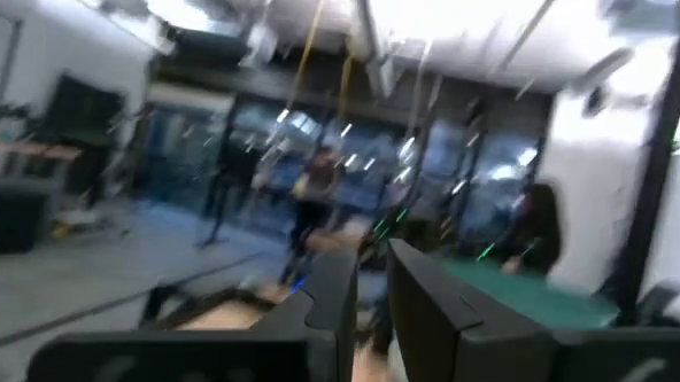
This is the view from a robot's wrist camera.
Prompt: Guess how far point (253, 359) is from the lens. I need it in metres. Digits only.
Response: 0.04

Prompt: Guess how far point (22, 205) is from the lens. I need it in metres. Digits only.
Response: 2.52

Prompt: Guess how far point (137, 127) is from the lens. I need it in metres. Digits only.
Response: 4.29

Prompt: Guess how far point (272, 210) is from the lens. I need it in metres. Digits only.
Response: 4.16

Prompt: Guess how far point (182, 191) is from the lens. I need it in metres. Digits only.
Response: 4.33

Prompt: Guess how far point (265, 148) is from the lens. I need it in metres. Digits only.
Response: 4.18

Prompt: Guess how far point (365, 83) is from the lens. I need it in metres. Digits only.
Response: 4.03

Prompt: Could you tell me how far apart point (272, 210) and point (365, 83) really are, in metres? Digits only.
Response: 1.73

